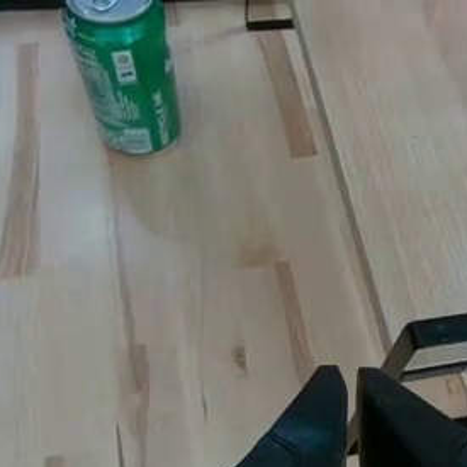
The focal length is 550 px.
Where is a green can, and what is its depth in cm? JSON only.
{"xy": [114, 28], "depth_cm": 33.6}
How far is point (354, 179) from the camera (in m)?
0.267
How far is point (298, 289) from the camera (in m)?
0.401
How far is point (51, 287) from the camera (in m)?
0.383
